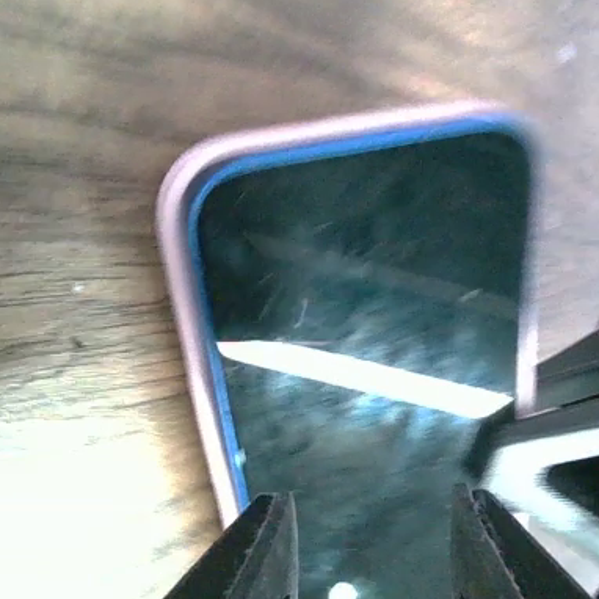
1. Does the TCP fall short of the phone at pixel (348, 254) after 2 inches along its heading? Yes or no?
no
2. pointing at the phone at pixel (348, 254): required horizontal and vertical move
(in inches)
You point straight at the phone at pixel (348, 254) after moving 0.2 inches to the left and 1.2 inches up.
